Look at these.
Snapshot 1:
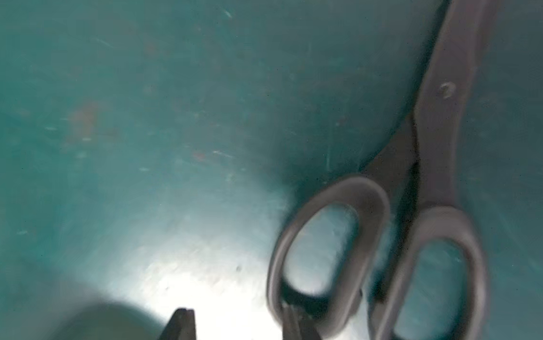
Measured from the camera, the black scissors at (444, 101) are 12.3 centimeters away.
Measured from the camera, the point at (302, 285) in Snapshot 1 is 14.4 centimeters away.
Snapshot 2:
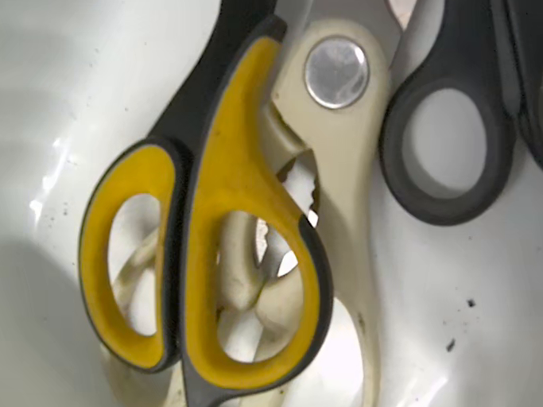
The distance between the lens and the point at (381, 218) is 14.0 centimeters.
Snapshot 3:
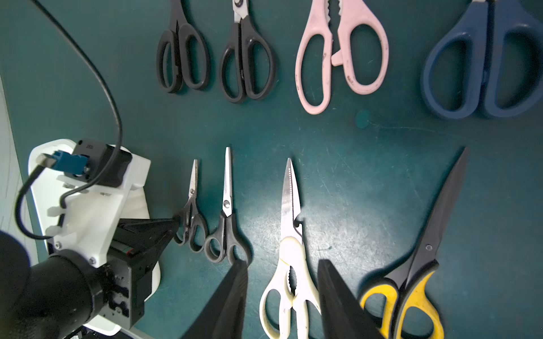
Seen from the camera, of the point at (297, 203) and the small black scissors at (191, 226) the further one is the small black scissors at (191, 226).
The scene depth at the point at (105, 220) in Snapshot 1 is 15.0 centimeters.
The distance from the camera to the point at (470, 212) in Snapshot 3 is 14.7 centimeters.
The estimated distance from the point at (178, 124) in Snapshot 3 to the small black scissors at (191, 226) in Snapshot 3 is 12.7 centimeters.
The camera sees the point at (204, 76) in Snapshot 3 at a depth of 21.5 centimeters.
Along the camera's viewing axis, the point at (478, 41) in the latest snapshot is 12.7 centimeters out.
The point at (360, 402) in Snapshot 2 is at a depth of 14.7 centimeters.
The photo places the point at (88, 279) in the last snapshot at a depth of 15.3 centimeters.
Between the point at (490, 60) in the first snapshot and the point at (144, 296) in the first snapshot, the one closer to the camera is the point at (490, 60) in the first snapshot.
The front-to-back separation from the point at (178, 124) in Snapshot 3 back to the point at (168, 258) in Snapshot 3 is 3.7 centimeters.
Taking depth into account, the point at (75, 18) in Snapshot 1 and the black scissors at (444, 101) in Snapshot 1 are 16.0 centimeters apart.
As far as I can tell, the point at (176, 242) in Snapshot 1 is 14.8 centimeters from the camera.
